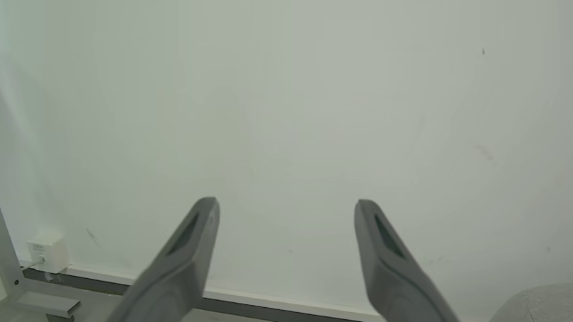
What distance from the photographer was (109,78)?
0.691 meters

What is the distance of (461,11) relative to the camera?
0.501 m

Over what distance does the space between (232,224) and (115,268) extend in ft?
1.198

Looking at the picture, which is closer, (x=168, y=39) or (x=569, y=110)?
(x=569, y=110)

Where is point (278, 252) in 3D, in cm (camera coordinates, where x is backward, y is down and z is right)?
(-71.9, 19.2, -1.8)

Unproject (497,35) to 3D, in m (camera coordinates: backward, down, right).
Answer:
(-0.499, -0.187, 0.313)

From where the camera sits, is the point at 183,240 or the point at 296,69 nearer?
the point at 183,240

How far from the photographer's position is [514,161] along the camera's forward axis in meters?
0.547

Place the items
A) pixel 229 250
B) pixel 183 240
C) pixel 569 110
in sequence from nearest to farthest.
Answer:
pixel 183 240 < pixel 569 110 < pixel 229 250

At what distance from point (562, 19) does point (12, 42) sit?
101.9 centimetres

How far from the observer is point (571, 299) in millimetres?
354

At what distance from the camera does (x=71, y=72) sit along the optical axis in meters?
0.710

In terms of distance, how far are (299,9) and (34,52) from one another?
22.80 inches

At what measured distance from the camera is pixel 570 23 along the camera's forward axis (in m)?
0.470

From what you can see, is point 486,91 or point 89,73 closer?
point 486,91

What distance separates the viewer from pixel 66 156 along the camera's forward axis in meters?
0.783

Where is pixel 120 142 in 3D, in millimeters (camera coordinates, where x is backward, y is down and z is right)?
(-733, -39, -355)

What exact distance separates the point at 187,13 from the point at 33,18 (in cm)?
35.5

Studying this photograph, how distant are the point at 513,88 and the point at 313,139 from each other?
32.6 centimetres

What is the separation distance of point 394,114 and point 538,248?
34.5 centimetres

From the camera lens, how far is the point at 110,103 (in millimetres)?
709

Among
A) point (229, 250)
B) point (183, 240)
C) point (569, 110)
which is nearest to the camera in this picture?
point (183, 240)

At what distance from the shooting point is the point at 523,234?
58.0 cm
